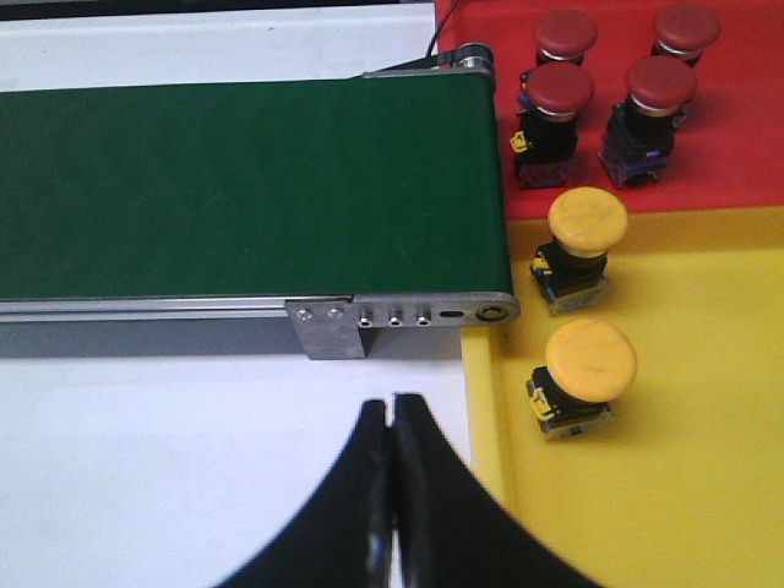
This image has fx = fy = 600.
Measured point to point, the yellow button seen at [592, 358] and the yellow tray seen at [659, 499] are 97 mm apart.
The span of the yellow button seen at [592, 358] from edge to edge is 37 mm.
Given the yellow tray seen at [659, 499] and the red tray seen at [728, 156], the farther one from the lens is the red tray.
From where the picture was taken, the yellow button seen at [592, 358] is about 262 mm away.
